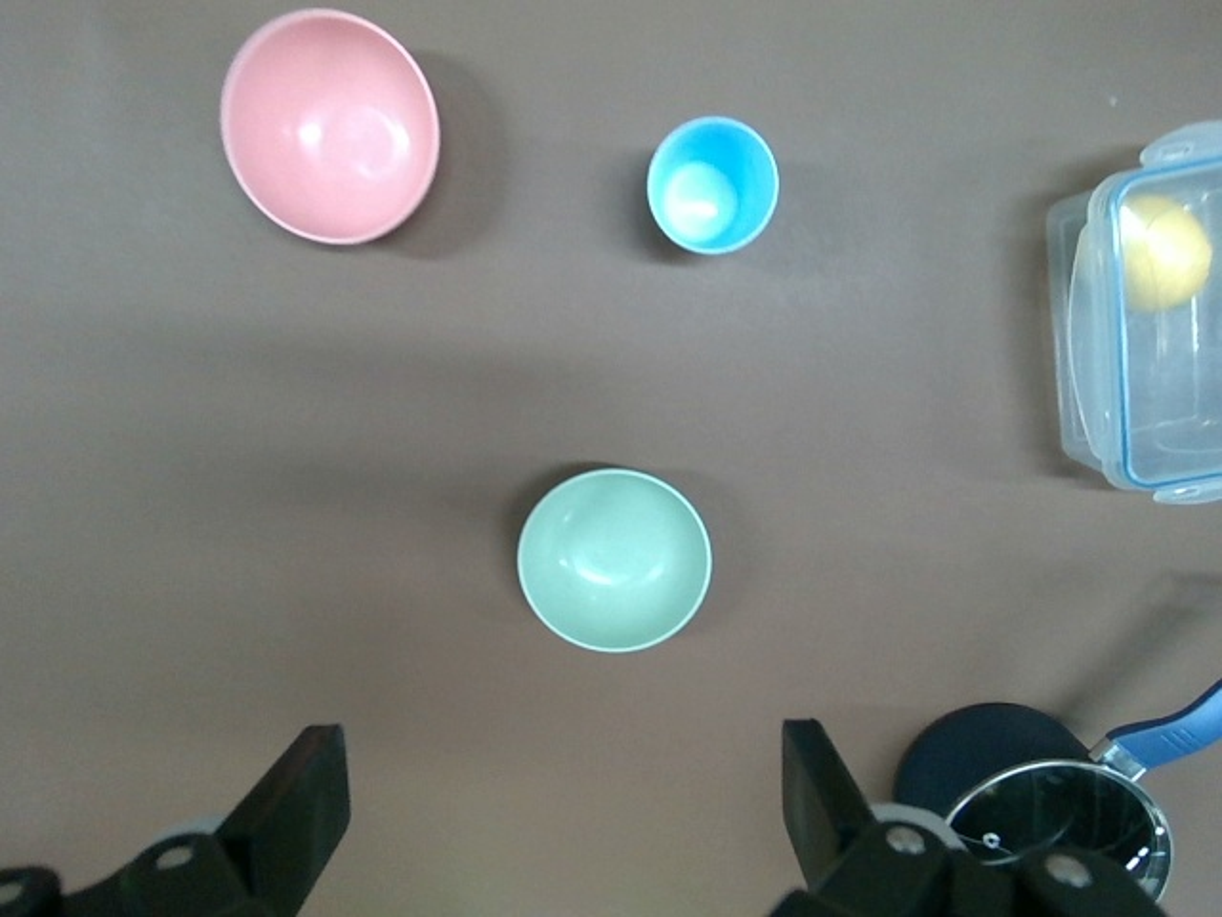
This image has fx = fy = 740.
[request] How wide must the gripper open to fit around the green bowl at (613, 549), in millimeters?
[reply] 135 mm
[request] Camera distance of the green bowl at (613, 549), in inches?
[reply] 22 in
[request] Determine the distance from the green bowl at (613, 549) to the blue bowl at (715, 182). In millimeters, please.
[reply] 272 mm
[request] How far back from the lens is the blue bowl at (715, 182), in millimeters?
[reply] 503 mm
